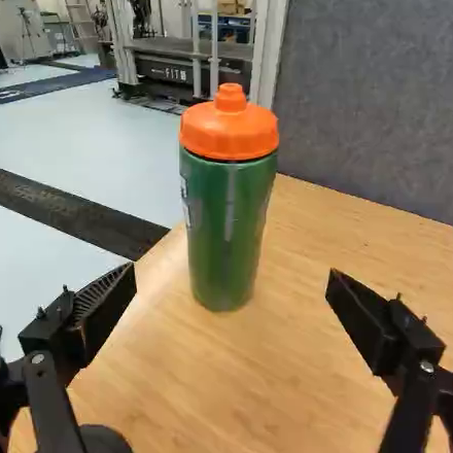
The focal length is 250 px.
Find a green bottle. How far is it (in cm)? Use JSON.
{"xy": [229, 134], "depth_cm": 14.7}
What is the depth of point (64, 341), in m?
0.111
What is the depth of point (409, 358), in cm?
10.7
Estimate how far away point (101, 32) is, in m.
5.692
